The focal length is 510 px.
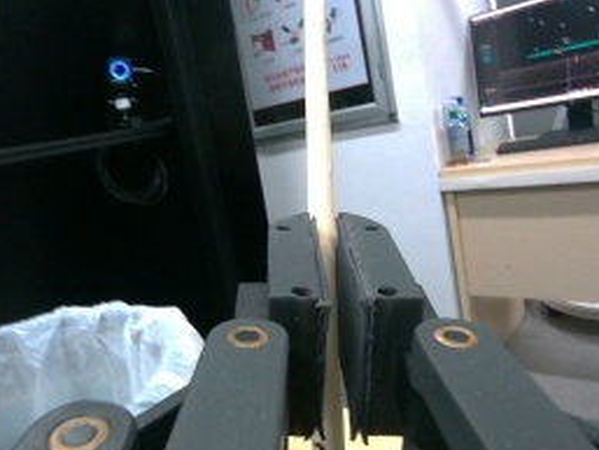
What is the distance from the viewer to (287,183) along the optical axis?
6.286 feet

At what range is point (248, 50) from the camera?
1.836 metres

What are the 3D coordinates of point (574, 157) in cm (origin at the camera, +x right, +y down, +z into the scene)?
(75.0, -18.5, 140.6)

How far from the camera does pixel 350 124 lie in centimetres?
169.1

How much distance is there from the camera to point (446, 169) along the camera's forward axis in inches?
62.27

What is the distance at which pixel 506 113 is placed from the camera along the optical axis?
70.22 inches

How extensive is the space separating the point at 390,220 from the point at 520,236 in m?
0.409

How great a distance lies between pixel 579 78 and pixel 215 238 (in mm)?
1284

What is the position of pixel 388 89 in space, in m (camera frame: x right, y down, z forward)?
(0.271, -0.416, 1.569)

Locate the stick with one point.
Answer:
(318, 85)

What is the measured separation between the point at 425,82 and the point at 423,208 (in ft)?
1.281

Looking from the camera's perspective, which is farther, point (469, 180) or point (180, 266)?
point (180, 266)

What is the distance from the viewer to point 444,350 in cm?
6.9

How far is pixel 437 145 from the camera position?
5.152ft

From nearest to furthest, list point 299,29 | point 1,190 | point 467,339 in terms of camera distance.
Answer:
point 467,339, point 1,190, point 299,29

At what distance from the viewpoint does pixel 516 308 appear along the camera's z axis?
6.721 feet

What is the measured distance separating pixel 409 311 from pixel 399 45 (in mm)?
1573

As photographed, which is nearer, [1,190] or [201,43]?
[1,190]
